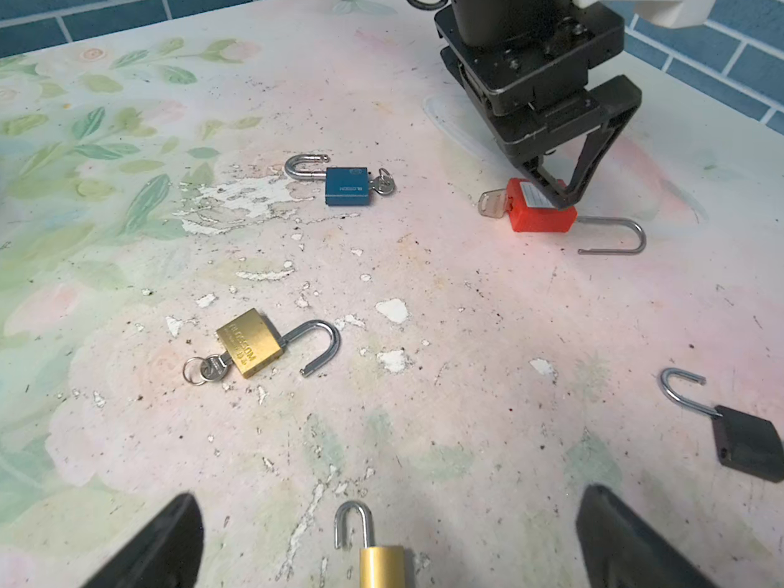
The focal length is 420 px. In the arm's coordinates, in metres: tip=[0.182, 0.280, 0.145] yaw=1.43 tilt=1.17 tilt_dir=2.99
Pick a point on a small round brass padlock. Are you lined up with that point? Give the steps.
Small round brass padlock: pixel (381, 574)
Going straight down, the gripper lands at: (369, 582)
Error right in the picture ≈ 0.006 m
Error up in the picture ≈ 0.003 m
Picture right, in the arm's axes = (cos(yaw), sin(yaw)) = (cos(1.43), sin(1.43)) = (0.140, 0.990)
Picture up, in the arm's axes = (-sin(yaw), cos(yaw)) = (-0.990, 0.140)
Move = error right × picture right + error up × picture up = 0.006 × (0.140, 0.990) + 0.003 × (-0.990, 0.140) = (-0.002, 0.006) m
Target = tip + move = (0.182, 0.280) + (-0.002, 0.006) = (0.180, 0.286) m
Length of the move = √((-0.002)² + 0.006²) = 0.006 m
Lined up (within 0.02 m)? 0.006 < 0.02, so yes
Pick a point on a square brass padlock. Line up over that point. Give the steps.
Square brass padlock: pixel (248, 342)
Going straight down, the gripper lands at: (369, 582)
Error right in the picture ≈ -0.075 m
Error up in the picture ≈ 0.112 m
Picture right, in the arm's axes = (cos(yaw), sin(yaw)) = (cos(1.43), sin(1.43)) = (0.140, 0.990)
Picture up, in the arm's axes = (-sin(yaw), cos(yaw)) = (-0.990, 0.140)
Move = error right × picture right + error up × picture up = -0.075 × (0.140, 0.990) + 0.112 × (-0.990, 0.140) = (-0.121, -0.059) m
Target = tip + move = (0.182, 0.280) + (-0.121, -0.059) = (0.061, 0.221) m
Length of the move = √((-0.121)² + (-0.059)²) = 0.135 m
Already lined up (within 0.02 m)? 0.135 ≥ 0.02, so no
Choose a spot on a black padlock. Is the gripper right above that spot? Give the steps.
Black padlock: pixel (749, 442)
Going straight down, the gripper lands at: (369, 582)
Error right in the picture ≈ 0.209 m
Error up in the picture ≈ 0.059 m
Picture right, in the arm's axes = (cos(yaw), sin(yaw)) = (cos(1.43), sin(1.43)) = (0.140, 0.990)
Picture up, in the arm's axes = (-sin(yaw), cos(yaw)) = (-0.990, 0.140)
Move = error right × picture right + error up × picture up = 0.209 × (0.140, 0.990) + 0.059 × (-0.990, 0.140) = (-0.029, 0.215) m
Target = tip + move = (0.182, 0.280) + (-0.029, 0.215) = (0.153, 0.495) m
Length of the move = √((-0.029)² + 0.215²) = 0.217 m
Lined up (within 0.02 m)? 0.217 ≥ 0.02, so no
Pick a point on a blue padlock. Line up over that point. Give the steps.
Blue padlock: pixel (348, 185)
Going straight down, the gripper lands at: (369, 582)
Error right in the picture ≈ -0.020 m
Error up in the picture ≈ 0.244 m
Picture right, in the arm's axes = (cos(yaw), sin(yaw)) = (cos(1.43), sin(1.43)) = (0.140, 0.990)
Picture up, in the arm's axes = (-sin(yaw), cos(yaw)) = (-0.990, 0.140)
Move = error right × picture right + error up × picture up = -0.020 × (0.140, 0.990) + 0.244 × (-0.990, 0.140) = (-0.244, 0.014) m
Target = tip + move = (0.182, 0.280) + (-0.244, 0.014) = (-0.062, 0.294) m
Length of the move = √((-0.244)² + 0.014²) = 0.244 m
Already lined up (within 0.02 m)? 0.244 ≥ 0.02, so no
